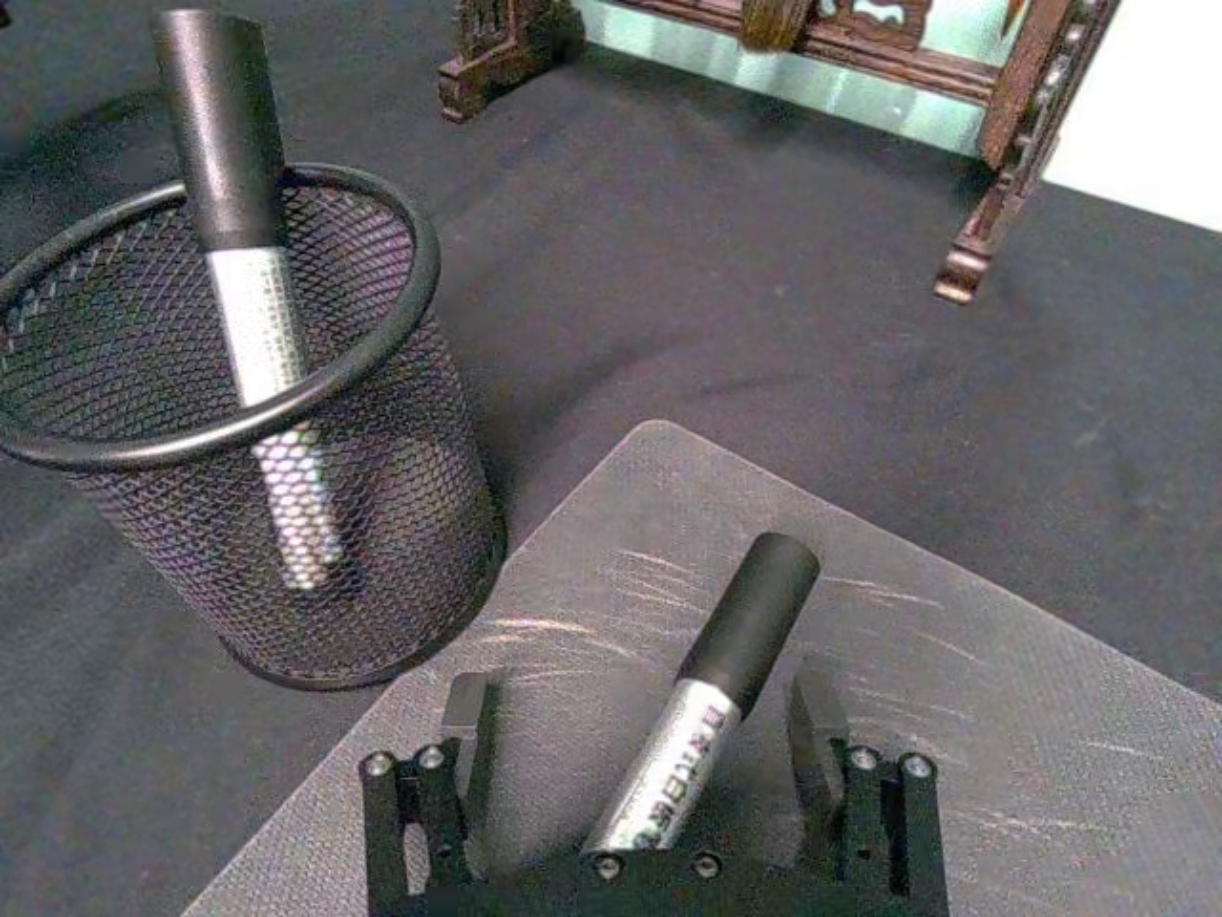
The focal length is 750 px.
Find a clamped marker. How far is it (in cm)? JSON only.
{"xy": [732, 658], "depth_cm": 17.4}
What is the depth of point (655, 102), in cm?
37.7
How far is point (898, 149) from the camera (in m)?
0.344
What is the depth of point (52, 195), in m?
0.340
